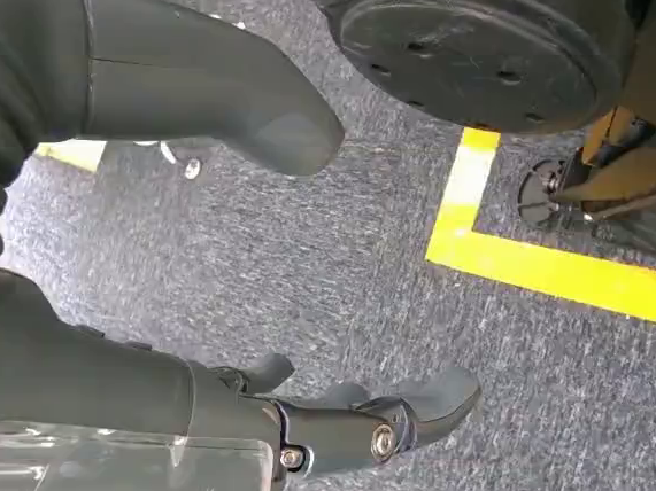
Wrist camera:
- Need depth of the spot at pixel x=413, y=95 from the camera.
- 8.8 in.
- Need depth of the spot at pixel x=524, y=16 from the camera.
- 5.9 in.
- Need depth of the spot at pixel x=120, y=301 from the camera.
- 49.7 in.
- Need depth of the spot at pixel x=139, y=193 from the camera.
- 51.7 in.
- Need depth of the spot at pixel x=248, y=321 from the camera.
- 38.6 in.
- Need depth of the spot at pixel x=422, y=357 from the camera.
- 29.2 in.
